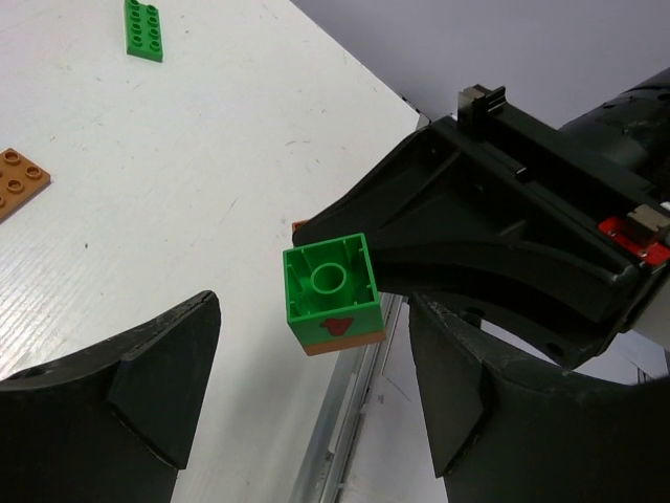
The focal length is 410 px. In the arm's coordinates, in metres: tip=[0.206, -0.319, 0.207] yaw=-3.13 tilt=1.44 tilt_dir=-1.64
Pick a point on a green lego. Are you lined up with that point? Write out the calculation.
Green lego: pixel (142, 41)
Going straight down, the gripper lands at: (312, 301)
Offset right in the image ≈ -0.096 m
Offset up in the image ≈ 0.311 m
Image right, in the arm's axes = (cos(yaw), sin(yaw)) = (cos(-3.13), sin(-3.13)) = (-1.000, -0.012)
Image up, in the arm's axes = (-sin(yaw), cos(yaw)) = (0.012, -1.000)
Move = offset right × image right + offset up × image up = -0.096 × (-1.000, -0.012) + 0.311 × (0.012, -1.000) = (0.100, -0.310) m
Target = tip + move = (0.206, -0.319) + (0.100, -0.310) = (0.306, -0.629) m
Distance to move = √(0.100² + (-0.310)²) = 0.326 m
Lined up (within 0.02 m)? 0.326 ≥ 0.02, so no
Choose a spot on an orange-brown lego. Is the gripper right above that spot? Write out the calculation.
Orange-brown lego: pixel (24, 178)
Going straight down, the gripper lands at: (312, 301)
Offset right in the image ≈ -0.133 m
Offset up in the image ≈ 0.131 m
Image right, in the arm's axes = (cos(yaw), sin(yaw)) = (cos(-3.13), sin(-3.13)) = (-1.000, -0.012)
Image up, in the arm's axes = (-sin(yaw), cos(yaw)) = (0.012, -1.000)
Move = offset right × image right + offset up × image up = -0.133 × (-1.000, -0.012) + 0.131 × (0.012, -1.000) = (0.135, -0.129) m
Target = tip + move = (0.206, -0.319) + (0.135, -0.129) = (0.341, -0.448) m
Distance to move = √(0.135² + (-0.129)²) = 0.187 m
Lined up (within 0.02 m)? 0.187 ≥ 0.02, so no
